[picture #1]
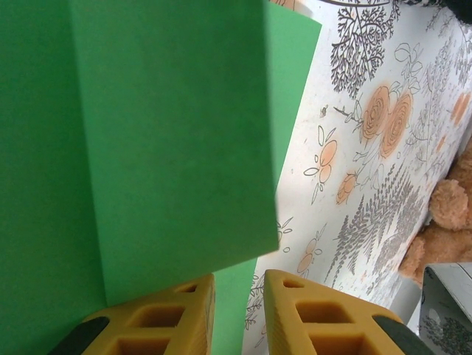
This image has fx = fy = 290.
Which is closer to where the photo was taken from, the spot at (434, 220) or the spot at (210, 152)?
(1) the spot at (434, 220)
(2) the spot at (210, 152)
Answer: 2
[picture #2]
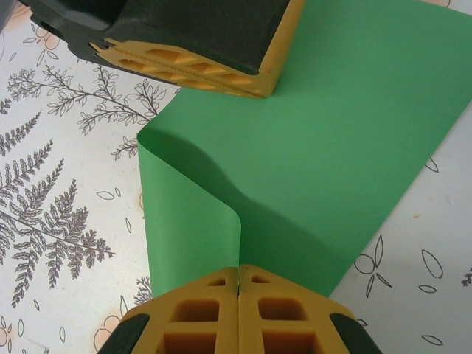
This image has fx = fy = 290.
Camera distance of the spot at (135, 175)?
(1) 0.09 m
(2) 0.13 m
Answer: 2
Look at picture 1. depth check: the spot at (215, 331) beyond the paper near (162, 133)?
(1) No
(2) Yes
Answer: 2
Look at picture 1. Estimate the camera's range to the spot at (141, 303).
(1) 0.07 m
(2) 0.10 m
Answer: 1
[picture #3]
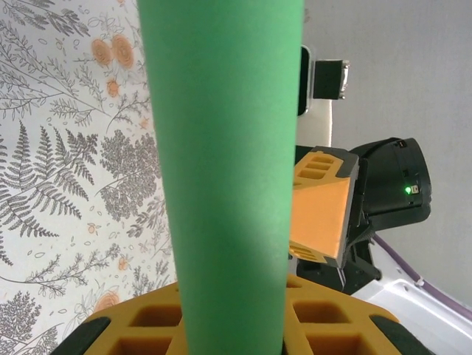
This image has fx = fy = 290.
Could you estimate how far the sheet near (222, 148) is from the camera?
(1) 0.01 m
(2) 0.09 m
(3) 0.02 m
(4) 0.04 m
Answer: 4
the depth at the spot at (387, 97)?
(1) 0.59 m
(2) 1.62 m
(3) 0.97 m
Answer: 1
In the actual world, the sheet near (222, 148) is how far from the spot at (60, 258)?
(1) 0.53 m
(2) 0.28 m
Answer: 2
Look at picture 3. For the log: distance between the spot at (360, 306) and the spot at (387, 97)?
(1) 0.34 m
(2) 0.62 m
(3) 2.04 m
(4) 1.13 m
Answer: 2
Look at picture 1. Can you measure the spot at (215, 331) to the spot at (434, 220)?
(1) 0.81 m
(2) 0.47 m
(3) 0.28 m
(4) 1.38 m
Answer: 2
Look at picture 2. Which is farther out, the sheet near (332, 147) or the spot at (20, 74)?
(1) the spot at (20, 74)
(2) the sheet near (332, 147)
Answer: 1
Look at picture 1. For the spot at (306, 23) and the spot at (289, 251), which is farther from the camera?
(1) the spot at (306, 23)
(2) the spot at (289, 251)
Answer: 2
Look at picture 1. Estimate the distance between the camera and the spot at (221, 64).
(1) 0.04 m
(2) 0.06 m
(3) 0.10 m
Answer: 2
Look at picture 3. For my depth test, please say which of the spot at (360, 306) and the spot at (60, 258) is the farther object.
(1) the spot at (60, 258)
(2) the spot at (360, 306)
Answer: 1
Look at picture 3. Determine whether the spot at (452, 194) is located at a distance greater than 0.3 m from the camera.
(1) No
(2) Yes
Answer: 2
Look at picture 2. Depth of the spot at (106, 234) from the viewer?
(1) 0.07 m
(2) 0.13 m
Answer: 2
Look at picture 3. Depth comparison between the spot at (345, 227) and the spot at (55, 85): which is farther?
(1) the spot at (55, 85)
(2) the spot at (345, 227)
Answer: 1
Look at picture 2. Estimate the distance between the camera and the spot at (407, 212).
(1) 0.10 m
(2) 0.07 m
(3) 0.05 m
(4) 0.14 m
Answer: 1
